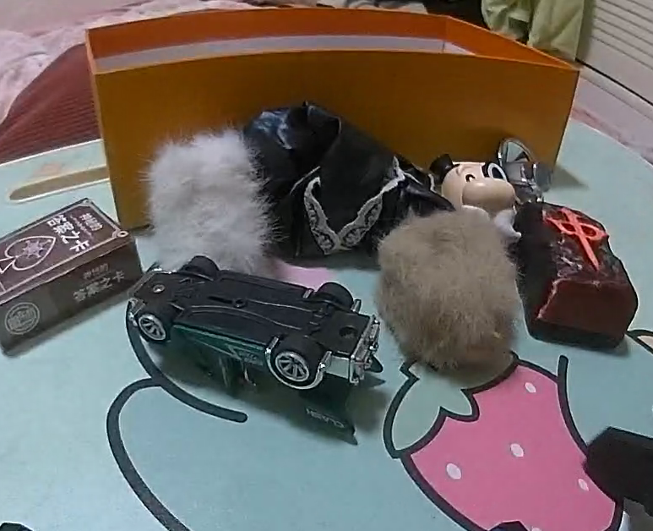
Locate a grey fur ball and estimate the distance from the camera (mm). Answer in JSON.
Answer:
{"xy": [448, 290], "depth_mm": 143}

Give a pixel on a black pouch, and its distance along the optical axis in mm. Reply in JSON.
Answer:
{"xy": [331, 184], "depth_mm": 177}

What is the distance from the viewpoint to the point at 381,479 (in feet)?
0.400

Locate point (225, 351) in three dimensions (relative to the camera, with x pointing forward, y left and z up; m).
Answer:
(0.130, 0.026, -0.022)

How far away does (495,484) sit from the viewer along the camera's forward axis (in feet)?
0.404

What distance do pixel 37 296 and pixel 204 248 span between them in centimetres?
5.6

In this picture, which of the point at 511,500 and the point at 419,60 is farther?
the point at 419,60

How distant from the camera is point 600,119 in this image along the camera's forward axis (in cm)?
102.2

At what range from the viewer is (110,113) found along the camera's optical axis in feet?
0.560

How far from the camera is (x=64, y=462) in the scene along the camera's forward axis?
4.55 inches

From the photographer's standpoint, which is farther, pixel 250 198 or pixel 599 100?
pixel 599 100

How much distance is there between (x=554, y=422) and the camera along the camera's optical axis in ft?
0.467

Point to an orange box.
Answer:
[331,100]

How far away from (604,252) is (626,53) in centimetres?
101.9

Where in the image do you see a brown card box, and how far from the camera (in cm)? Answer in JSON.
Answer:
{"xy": [47, 281], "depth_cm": 14.7}

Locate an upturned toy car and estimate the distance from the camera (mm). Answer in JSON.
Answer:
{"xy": [253, 331], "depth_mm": 127}

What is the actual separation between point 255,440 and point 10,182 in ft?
0.682

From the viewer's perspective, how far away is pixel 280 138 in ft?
0.577

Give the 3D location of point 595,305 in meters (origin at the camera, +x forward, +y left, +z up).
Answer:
(0.161, -0.092, -0.009)

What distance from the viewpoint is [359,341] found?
12.6 centimetres

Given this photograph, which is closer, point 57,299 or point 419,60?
point 57,299

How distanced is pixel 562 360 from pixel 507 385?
0.092 feet
